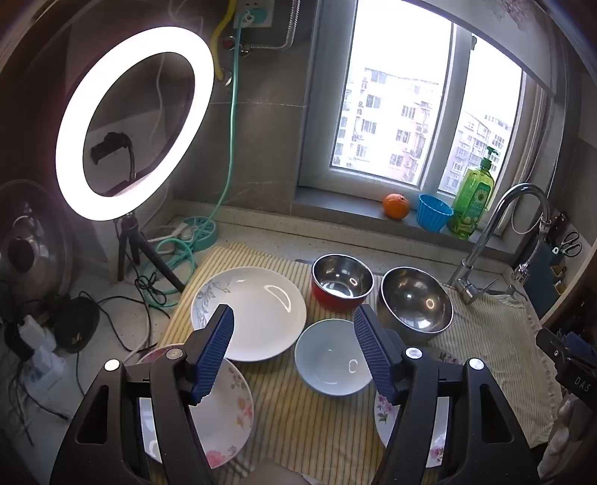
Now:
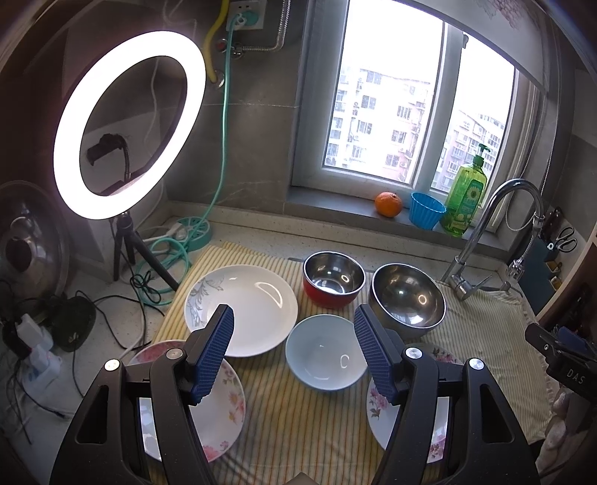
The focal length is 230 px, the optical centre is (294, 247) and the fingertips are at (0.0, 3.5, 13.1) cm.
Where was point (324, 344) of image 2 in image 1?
[332, 349]
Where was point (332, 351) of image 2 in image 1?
[340, 356]
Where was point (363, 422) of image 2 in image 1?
[370, 426]
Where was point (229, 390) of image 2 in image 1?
[237, 394]
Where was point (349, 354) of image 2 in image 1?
[357, 359]
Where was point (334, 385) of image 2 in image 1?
[342, 391]
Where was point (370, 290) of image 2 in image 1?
[379, 293]
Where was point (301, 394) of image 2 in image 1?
[309, 398]
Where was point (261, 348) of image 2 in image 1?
[269, 352]
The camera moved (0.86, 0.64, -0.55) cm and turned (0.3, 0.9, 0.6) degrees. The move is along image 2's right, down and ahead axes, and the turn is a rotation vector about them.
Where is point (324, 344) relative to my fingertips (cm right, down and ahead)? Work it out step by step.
Match in image 1: (332, 349)
Lens distortion: small
Corrected for the turn = (332, 349) rotated by (-0.3, -0.9, -0.6) degrees = (329, 350)
Parallax in y = 350 - 344 = 6 px, too small to triangulate
Depth by eye ~ 30.3 cm
Right of the camera ~ 4.3 cm
Down from the camera ~ 13.7 cm
Offset = (right, down, depth) - fingertips = (4.3, 13.7, 30.3) - (0.0, 3.5, 13.1) = (4.3, 10.2, 17.2) cm
Would the fingertips close on that exact spot? no
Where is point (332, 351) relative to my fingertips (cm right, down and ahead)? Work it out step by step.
Match in image 1: (340, 356)
Lens distortion: small
Corrected for the turn = (340, 356) rotated by (-0.3, -0.9, -0.6) degrees = (338, 357)
Parallax in x = 338 - 332 = 6 px, too small to triangulate
Depth by eye ~ 29.7 cm
Right of the camera ~ 5.3 cm
Down from the camera ~ 14.7 cm
Offset = (right, down, depth) - fingertips = (5.3, 14.7, 29.7) - (0.0, 3.5, 13.1) = (5.3, 11.2, 16.6) cm
Would the fingertips close on that exact spot? no
